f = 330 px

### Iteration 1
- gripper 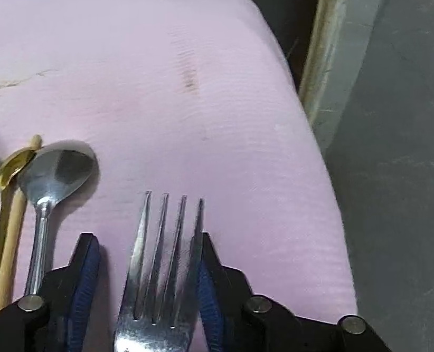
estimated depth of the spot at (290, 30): 1.153 m

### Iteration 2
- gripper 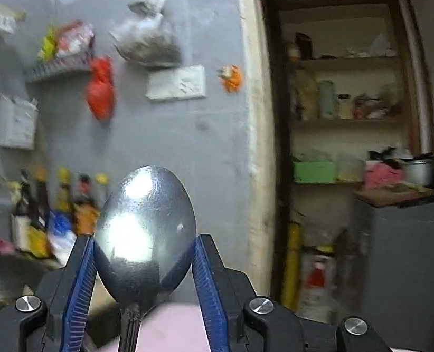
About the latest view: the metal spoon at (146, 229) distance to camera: 0.117 m
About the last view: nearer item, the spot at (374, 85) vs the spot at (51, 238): the spot at (51, 238)

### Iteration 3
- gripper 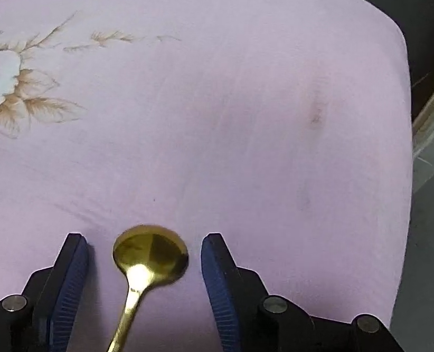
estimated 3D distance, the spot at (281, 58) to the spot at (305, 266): 0.128 m
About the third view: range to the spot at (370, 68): 0.205 m
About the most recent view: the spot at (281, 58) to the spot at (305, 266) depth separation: 0.065 m

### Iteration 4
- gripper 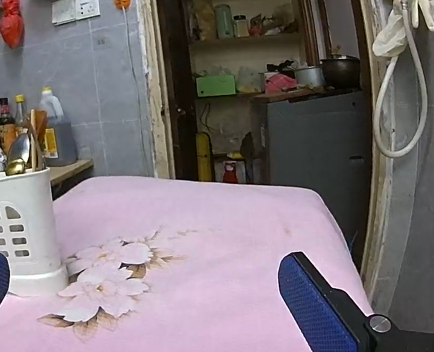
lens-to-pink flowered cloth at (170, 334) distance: 0.247 m
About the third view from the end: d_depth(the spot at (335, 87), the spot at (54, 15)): 0.965 m
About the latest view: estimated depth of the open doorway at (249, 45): 2.146 m
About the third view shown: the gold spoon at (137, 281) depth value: 0.117 m
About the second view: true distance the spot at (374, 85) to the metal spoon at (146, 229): 2.196 m
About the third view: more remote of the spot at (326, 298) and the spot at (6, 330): the spot at (326, 298)
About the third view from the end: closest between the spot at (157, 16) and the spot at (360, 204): the spot at (157, 16)
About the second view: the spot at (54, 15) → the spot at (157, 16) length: 0.537 m
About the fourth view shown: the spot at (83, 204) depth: 0.539 m
